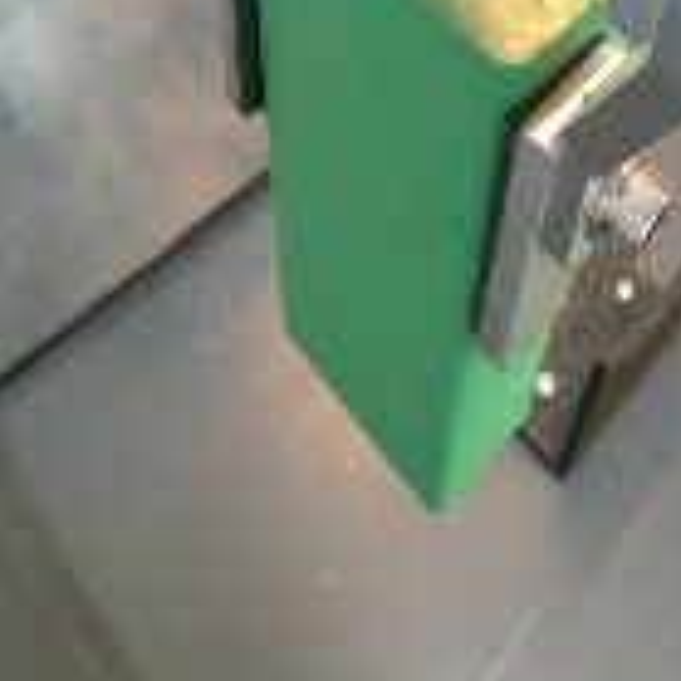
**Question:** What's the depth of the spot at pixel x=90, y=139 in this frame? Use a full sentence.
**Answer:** The spot at pixel x=90, y=139 is at a depth of 0.421 m.

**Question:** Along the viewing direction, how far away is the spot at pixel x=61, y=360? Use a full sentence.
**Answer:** Relative to the camera, the spot at pixel x=61, y=360 sits at a depth of 0.416 m.

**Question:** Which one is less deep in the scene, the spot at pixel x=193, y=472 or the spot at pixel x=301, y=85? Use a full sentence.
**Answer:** In the comparison between the spot at pixel x=193, y=472 and the spot at pixel x=301, y=85, the closer to the camera is the spot at pixel x=301, y=85.

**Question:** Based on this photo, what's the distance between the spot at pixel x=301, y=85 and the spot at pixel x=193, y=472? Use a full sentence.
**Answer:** The segment joining the spot at pixel x=301, y=85 and the spot at pixel x=193, y=472 has a length of 0.257 m.

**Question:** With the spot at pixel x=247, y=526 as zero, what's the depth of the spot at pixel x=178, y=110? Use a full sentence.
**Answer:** Seen from the camera, the spot at pixel x=178, y=110 lies further off than the spot at pixel x=247, y=526 by about 0.073 m.

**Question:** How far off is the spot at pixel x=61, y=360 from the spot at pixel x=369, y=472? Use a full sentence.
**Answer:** The spot at pixel x=369, y=472 and the spot at pixel x=61, y=360 are 0.174 m apart.

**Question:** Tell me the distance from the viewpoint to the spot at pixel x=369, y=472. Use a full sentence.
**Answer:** The spot at pixel x=369, y=472 has a depth from the camera of 0.392 m.

